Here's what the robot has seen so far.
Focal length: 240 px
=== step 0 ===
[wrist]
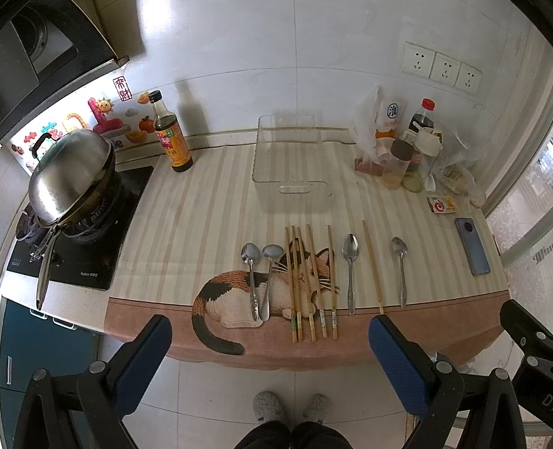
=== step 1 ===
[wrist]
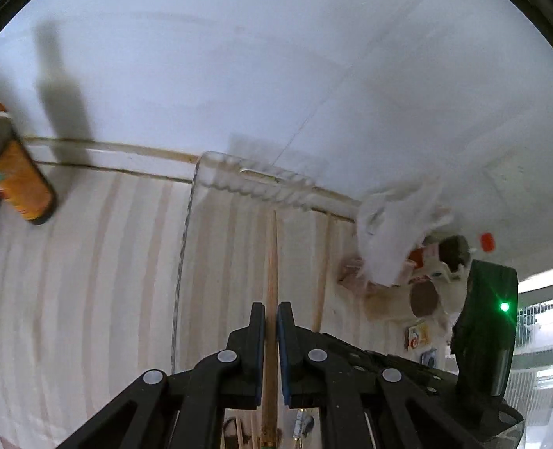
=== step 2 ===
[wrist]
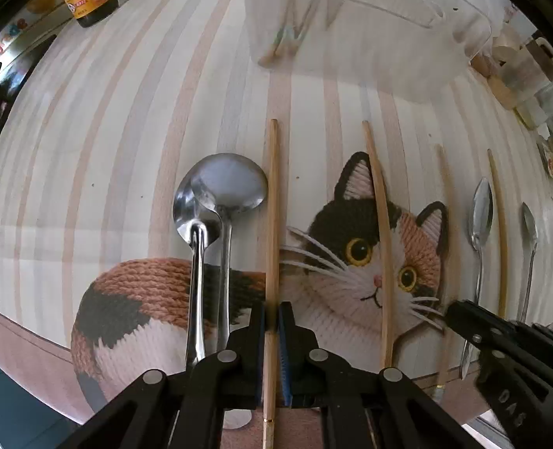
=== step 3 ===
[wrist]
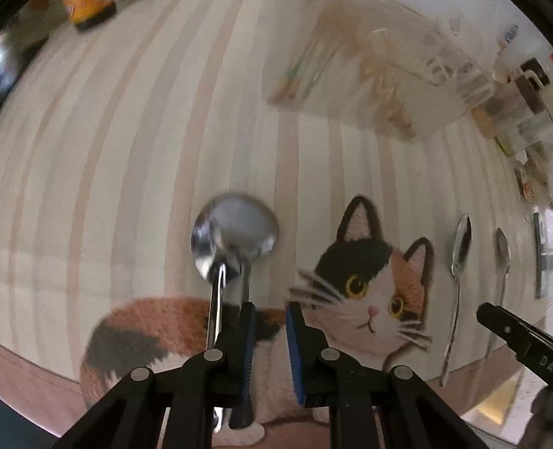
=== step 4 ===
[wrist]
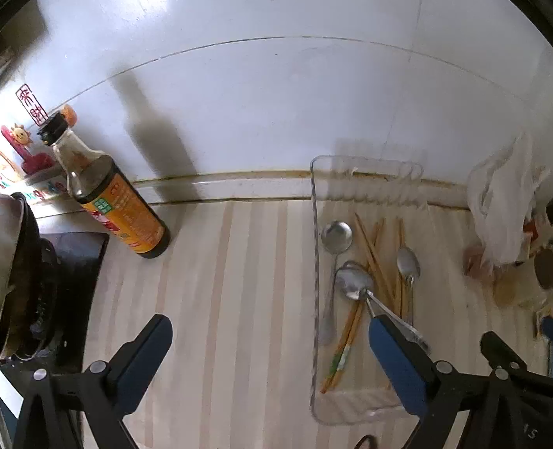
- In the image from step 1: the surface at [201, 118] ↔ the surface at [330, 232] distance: 26.5cm.
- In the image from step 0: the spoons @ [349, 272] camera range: 42.6cm.
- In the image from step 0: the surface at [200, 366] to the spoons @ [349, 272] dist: 95.5cm.
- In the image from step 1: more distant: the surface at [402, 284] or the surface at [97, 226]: The surface at [402, 284].
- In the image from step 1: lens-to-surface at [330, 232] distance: 38.8cm.
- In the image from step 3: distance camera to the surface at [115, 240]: 12.5cm.
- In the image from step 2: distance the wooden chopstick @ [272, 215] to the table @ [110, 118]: 14.1cm.
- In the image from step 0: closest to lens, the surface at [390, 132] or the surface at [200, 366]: The surface at [390, 132].
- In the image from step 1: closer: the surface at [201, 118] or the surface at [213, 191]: The surface at [201, 118].
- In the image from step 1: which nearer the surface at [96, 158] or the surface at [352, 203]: The surface at [96, 158].
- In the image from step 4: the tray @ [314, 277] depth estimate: 28.1cm.
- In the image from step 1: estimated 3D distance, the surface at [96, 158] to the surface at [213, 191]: 17.9cm.
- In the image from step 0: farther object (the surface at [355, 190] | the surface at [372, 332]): The surface at [355, 190].
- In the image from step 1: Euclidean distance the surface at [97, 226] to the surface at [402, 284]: 42.9cm.
